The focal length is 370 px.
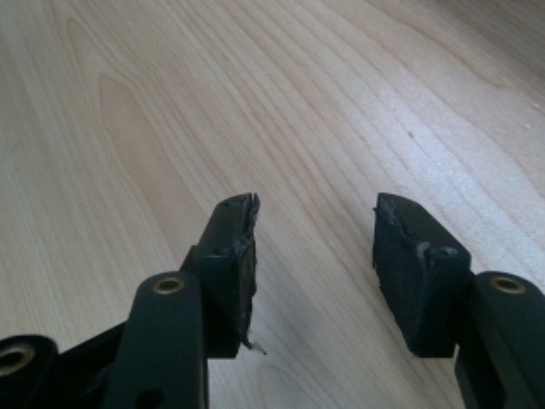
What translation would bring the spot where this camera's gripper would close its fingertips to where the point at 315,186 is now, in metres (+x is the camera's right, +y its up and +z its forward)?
(0.004, 0.013, 0.032)

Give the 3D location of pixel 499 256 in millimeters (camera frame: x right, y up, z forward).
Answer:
(73, -17, 115)

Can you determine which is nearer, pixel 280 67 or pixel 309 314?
pixel 309 314

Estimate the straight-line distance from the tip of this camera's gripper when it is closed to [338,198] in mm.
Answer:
32

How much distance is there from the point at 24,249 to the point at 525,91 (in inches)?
9.35

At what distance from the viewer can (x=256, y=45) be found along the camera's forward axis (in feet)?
0.567

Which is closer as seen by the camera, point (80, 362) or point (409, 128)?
point (80, 362)

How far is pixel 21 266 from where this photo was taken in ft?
0.641

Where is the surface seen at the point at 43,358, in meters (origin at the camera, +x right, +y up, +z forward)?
(-0.034, -0.023, 0.056)

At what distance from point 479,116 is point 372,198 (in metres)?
0.047

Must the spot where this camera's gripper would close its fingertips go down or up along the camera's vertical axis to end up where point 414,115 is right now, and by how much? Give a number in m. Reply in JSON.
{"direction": "up", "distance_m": 0.040}

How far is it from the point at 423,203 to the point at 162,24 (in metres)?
0.165

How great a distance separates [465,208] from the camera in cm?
12.2

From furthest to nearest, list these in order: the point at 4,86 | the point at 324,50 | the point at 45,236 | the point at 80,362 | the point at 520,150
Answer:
the point at 4,86 > the point at 45,236 > the point at 324,50 > the point at 520,150 > the point at 80,362

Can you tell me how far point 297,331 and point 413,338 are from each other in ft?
0.203

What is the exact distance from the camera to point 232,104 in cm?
16.9

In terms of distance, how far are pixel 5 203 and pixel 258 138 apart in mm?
156

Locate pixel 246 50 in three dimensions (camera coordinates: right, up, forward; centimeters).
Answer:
(-1.2, 7.3, 17.4)

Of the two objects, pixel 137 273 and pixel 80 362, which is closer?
pixel 80 362

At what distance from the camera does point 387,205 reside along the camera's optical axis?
9.3cm

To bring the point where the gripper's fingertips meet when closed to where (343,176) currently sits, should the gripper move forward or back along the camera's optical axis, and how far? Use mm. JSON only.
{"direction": "forward", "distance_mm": 29}

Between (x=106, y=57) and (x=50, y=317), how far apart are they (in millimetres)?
141

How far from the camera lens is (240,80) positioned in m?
0.171

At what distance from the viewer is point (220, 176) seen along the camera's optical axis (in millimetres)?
162

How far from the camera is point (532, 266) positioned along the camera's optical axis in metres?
0.111

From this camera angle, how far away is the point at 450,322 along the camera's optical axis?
0.242ft

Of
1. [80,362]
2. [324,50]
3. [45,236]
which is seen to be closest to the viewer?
[80,362]
